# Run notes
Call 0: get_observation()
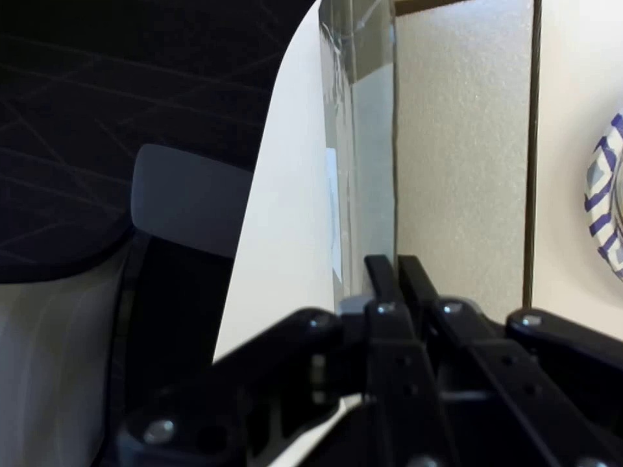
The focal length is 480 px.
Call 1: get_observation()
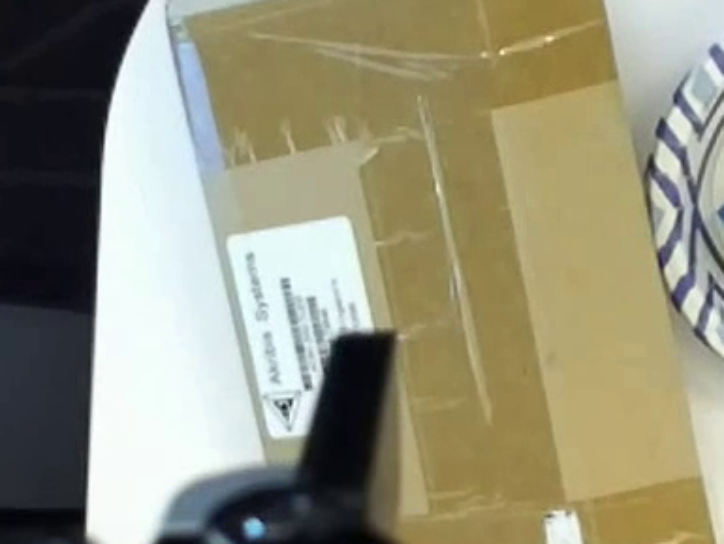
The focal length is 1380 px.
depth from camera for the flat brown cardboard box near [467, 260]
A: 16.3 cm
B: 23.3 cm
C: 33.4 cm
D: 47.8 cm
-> D: 47.8 cm
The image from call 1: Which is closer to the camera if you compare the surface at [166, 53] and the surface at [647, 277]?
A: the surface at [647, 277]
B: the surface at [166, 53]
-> A: the surface at [647, 277]
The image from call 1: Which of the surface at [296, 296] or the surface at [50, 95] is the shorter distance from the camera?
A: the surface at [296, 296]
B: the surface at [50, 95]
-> A: the surface at [296, 296]
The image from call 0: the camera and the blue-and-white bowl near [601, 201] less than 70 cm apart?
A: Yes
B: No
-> A: Yes
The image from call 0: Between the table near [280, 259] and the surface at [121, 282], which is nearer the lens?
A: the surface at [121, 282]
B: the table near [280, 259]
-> B: the table near [280, 259]
